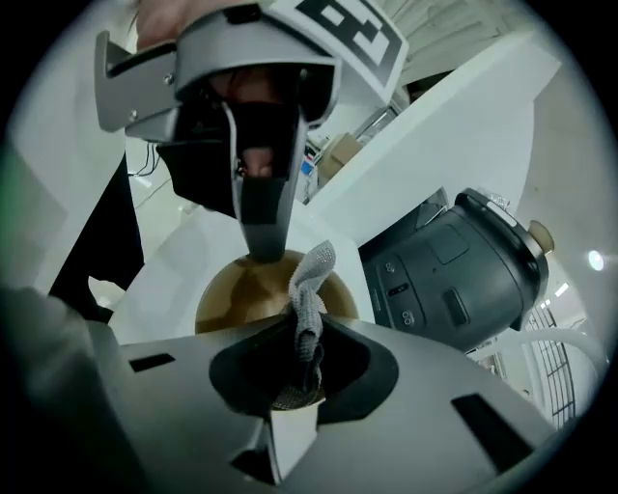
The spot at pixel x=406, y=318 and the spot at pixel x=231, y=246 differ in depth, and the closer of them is the spot at pixel x=231, y=246.
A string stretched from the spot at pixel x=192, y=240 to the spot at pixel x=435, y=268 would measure 692 mm.
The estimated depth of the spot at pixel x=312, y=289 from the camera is 108 mm.
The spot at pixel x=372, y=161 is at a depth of 387 mm.
